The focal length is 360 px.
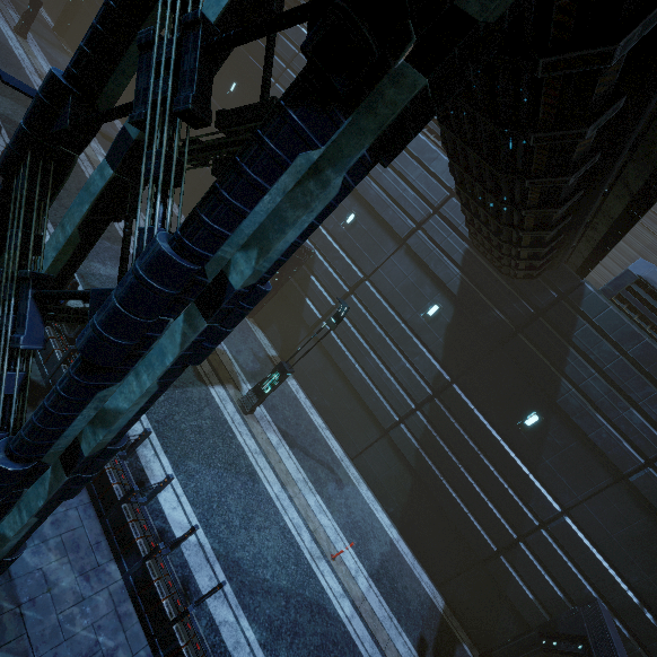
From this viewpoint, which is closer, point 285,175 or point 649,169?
point 285,175

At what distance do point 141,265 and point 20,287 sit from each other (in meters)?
2.06

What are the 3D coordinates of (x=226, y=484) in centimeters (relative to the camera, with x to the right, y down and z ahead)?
(-295, 453, 1042)

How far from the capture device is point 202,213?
9.38ft

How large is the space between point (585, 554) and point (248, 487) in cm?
1186

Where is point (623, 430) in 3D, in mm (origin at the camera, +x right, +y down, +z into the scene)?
(10105, 3495, 11990)

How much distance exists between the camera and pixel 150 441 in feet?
31.6

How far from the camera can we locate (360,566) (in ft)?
39.5

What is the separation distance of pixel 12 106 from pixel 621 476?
28886 millimetres

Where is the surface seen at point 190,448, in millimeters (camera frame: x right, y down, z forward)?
(-3971, 3458, 10406)

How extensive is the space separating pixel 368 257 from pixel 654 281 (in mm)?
10741

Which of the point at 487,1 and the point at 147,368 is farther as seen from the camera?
the point at 147,368

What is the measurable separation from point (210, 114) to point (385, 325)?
44.3ft

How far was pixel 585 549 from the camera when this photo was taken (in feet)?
39.9

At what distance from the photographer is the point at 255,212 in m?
3.02

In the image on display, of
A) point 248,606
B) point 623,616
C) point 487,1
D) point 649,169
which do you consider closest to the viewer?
point 487,1

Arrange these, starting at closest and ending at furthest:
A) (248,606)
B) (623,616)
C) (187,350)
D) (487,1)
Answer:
1. (487,1)
2. (187,350)
3. (248,606)
4. (623,616)

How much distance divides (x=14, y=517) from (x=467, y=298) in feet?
47.3

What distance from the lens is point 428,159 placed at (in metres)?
15.9

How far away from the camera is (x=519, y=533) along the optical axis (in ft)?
43.0

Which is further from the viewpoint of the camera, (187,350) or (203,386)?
(203,386)

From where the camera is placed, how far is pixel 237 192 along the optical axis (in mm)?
2801

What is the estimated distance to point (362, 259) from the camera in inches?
672
